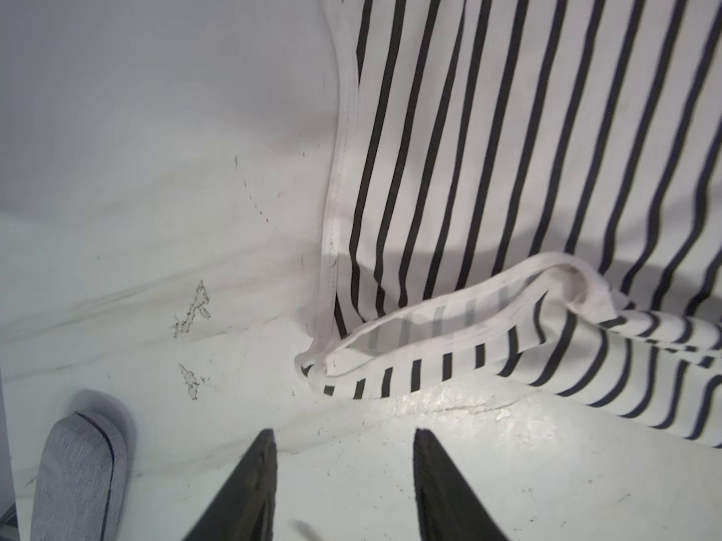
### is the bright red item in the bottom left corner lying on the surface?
The item in the bottom left corner is grey, not red, and it's lying on the surface.

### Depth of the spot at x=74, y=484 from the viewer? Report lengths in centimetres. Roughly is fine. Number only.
22

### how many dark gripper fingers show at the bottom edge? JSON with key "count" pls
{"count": 2}

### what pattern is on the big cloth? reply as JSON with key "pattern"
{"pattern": "stripes"}

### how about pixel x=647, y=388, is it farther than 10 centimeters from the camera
yep

